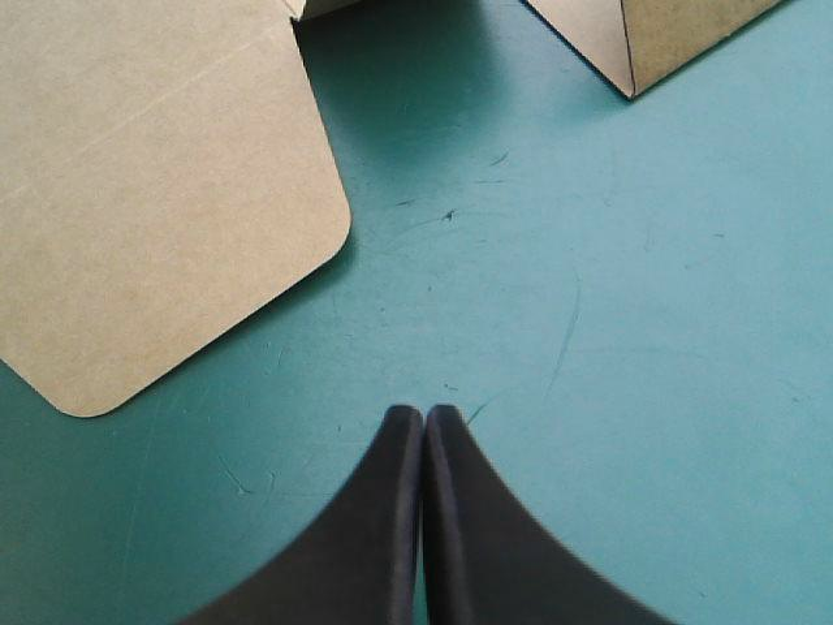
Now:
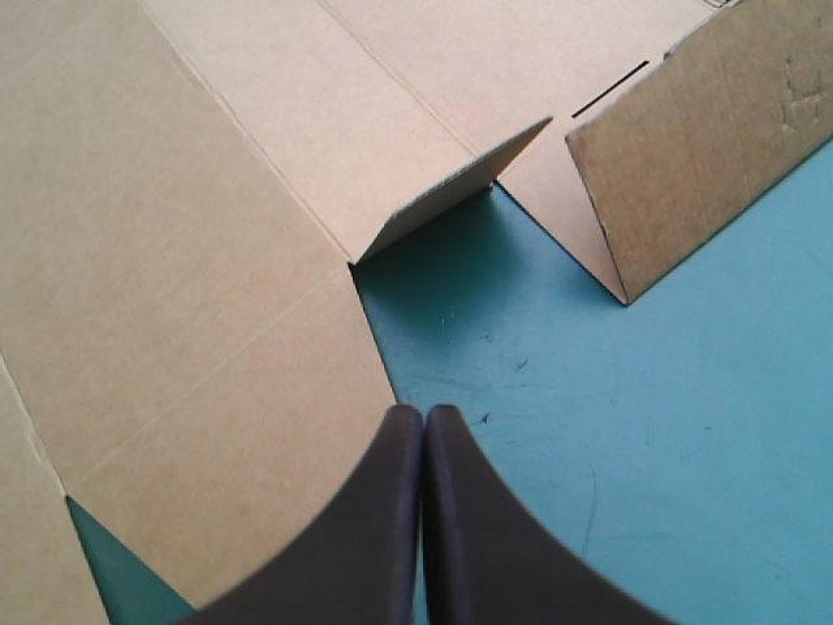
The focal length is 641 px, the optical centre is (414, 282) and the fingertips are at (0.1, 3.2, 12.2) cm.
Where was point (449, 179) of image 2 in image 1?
out of view
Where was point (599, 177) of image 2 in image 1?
out of view
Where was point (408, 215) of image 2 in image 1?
out of view
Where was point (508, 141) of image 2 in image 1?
out of view
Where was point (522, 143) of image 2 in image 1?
out of view
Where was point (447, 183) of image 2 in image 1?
out of view
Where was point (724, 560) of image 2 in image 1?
[731, 379]
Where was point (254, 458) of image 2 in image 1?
[151, 237]
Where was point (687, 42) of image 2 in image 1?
out of view
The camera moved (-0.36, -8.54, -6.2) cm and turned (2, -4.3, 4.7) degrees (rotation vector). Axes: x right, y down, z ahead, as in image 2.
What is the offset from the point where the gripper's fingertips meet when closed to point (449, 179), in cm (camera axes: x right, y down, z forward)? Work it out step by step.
In image 1: out of view, so can't triangulate
Depth ≈ 28.4 cm
Right of the camera = (x - centre x) · depth / focal length = (449 - 414) · 28.4 / 641 = 1.6 cm
Down from the camera = (y - centre y) · depth / focal length = (179 - 282) · 28.4 / 641 = -4.6 cm
Offset = (right, down, depth) - fingertips = (1.6, -4.6, 28.4) - (0.1, 3.2, 12.2) = (1.5, -7.8, 16.2) cm
Between the fingers? no
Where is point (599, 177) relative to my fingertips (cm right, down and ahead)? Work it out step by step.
In image 1: out of view, so can't triangulate
Depth ≈ 29.3 cm
Right of the camera = (x - centre x) · depth / focal length = (599 - 414) · 29.3 / 641 = 8.5 cm
Down from the camera = (y - centre y) · depth / focal length = (177 - 282) · 29.3 / 641 = -4.8 cm
Offset = (right, down, depth) - fingertips = (8.5, -4.8, 29.3) - (0.1, 3.2, 12.2) = (8.4, -8.0, 17.1) cm
Between the fingers? no
